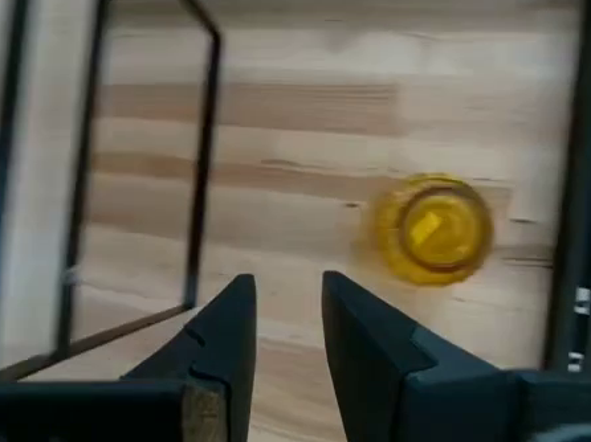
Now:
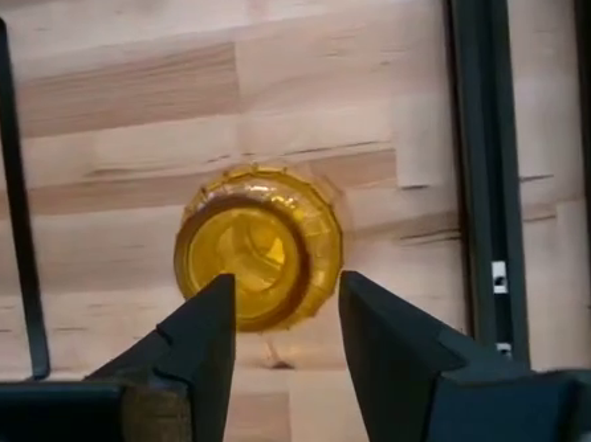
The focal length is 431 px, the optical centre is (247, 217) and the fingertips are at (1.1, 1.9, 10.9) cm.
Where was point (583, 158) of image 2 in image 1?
out of view
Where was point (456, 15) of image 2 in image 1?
[585, 99]
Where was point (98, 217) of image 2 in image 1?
[263, 195]
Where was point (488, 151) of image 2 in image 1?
[590, 203]
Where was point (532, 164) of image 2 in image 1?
out of view
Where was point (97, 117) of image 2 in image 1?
[280, 119]
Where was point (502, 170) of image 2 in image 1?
out of view
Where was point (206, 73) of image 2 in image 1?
[371, 103]
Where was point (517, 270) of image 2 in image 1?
out of view
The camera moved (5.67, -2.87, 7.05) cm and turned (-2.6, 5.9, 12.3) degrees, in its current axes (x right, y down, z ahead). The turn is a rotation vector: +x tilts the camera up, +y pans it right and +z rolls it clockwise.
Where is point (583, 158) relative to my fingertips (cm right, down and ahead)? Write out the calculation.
Same point in image 1: out of view, so can't triangulate
Depth ≈ 19.3 cm
Right of the camera ≈ 15.3 cm
Down from the camera ≈ -2.7 cm
Offset = (right, down, depth) − fingertips = (15.3, -2.7, 19.3) − (1.1, 1.9, 10.9) = (14.2, -4.6, 8.4) cm
Would the fingertips close on that exact spot? no
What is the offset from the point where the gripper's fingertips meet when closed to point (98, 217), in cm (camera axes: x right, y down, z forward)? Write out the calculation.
Same point in image 1: (263, 195)
Lens distortion: small
Without the rotation = (263, 195) rotated by (2.6, -5.9, -12.3) degrees = (212, 177)
Disparity in x = 212 − 98 = 114 px
Pixels from centre = 212 − 247 = -35 px
Depth = (focal length × move right − pixels from centre × move ahead) / disparity = (431 × 5.67 − (-35) × 7.05) / 114 = (2443.77 − (-246.75)) / 114 = 2690.52 / 114 = 23.6 cm
Right of the camera = (x − centre x) × depth / focal length = (98 − 247) × 23.6 / 431 = -8.2 cm
Down from the camera = (y − centre y) × depth / focal length = (217 − 217) × 23.6 / 431 = 0.0 cm
Offset = (right, down, depth) − fingertips = (-8.2, 0.0, 23.6) − (1.1, 1.9, 10.9) = (-9.3, -1.9, 12.7) cm
Would the fingertips close on that exact spot? no
